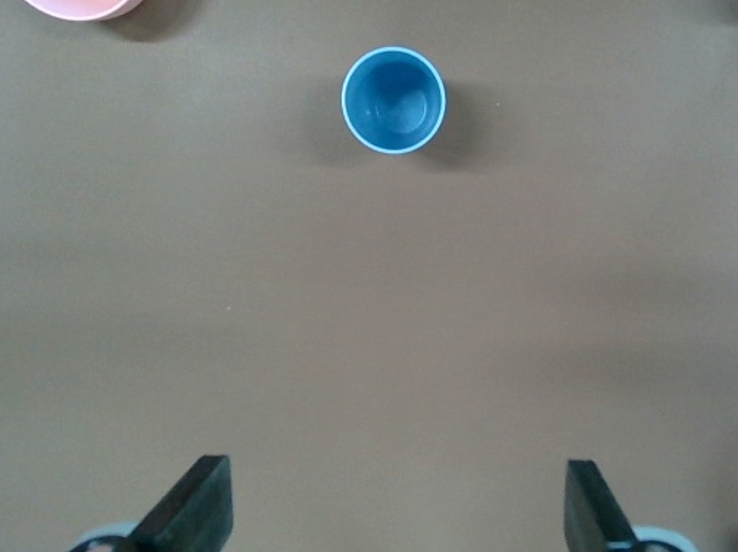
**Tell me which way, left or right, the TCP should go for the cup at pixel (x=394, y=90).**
left

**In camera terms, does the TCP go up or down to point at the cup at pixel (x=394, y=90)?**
up

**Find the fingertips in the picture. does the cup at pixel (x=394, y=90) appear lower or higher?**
higher

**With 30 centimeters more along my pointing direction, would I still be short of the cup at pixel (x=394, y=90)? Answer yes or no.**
yes

